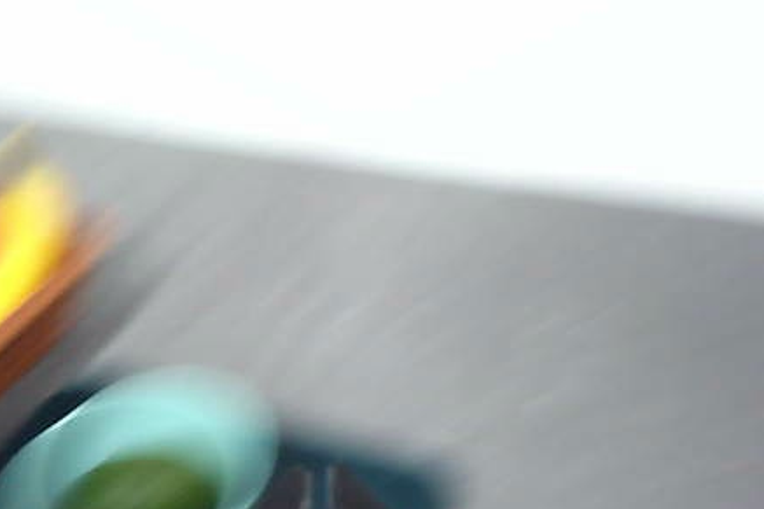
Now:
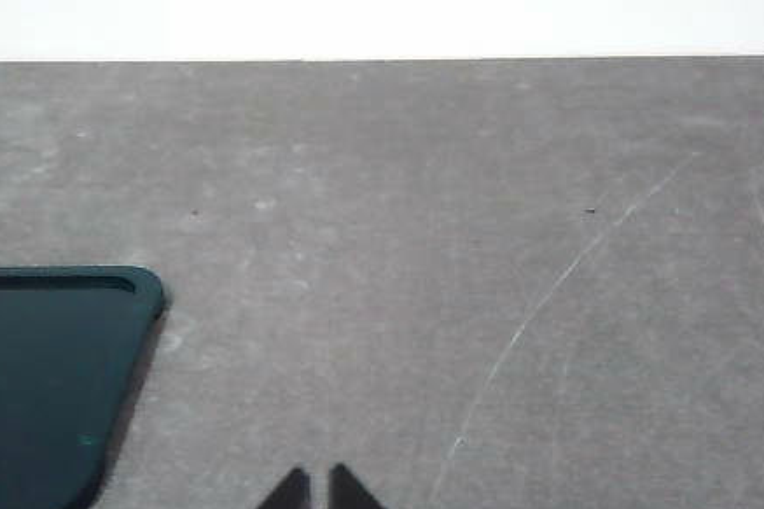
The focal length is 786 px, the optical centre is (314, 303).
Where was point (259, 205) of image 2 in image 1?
[554, 398]
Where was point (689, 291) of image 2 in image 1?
out of view
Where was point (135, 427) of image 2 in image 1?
out of view
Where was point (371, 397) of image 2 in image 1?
out of view
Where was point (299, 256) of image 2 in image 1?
[587, 476]
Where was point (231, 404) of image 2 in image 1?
out of view
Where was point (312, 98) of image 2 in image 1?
[619, 254]
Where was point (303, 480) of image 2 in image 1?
on the gripper
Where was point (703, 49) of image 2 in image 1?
out of view
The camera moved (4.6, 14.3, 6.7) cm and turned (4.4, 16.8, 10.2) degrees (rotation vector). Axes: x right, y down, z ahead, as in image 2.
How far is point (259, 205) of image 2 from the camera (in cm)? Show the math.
Same point in image 1: (554, 398)
Lens distortion: small
With the camera's turn undone = (554, 398) rotated by (-4.4, -16.8, -10.2) degrees = (336, 432)
Parallax in y = 432 − 205 = 227 px
Pixels from centre = 432 − 303 = 129 px
Depth = (focal length × move down − pixels from centre × move ahead) ÷ parallax = (786 × 14.3 − 129 × 6.7) ÷ 227 = (11239.8 − 864.3) ÷ 227 = 10375.5 ÷ 227 = 45.7 cm
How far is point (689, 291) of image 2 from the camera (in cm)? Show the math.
Same point in image 1: out of view, so can't triangulate
Estimated depth ≈ 37.6 cm
